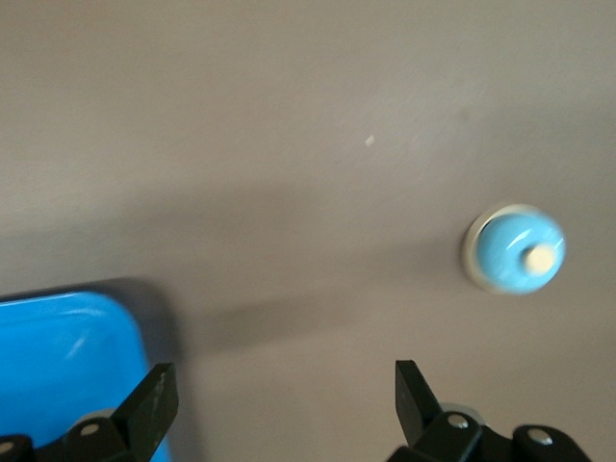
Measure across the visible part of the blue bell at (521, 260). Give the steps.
True span ≈ 6.0 cm
Endpoints: (489, 216), (541, 287)
Span in pixels = sqrt((541 - 489)^2 + (287 - 216)^2) = 88 px
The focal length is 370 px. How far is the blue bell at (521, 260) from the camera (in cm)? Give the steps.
Depth = focal length * true span / span in pixels = 370 * 6.0 / 88 = 25.2 cm
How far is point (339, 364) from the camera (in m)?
0.297
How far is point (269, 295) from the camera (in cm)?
28.6
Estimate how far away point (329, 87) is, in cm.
26.3
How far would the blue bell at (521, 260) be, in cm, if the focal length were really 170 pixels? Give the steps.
Depth = focal length * true span / span in pixels = 170 * 6.0 / 88 = 11.6 cm
